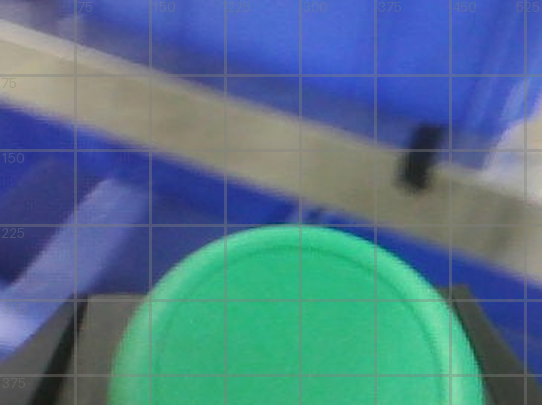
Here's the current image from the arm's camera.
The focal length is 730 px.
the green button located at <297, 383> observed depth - 9 cm.
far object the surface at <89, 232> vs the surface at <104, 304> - The surface at <89, 232>.
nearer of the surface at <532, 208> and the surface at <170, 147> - The surface at <532, 208>.
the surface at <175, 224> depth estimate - 107 cm.
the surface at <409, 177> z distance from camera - 41 cm.
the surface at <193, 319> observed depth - 9 cm.
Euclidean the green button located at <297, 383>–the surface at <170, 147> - 39 cm.
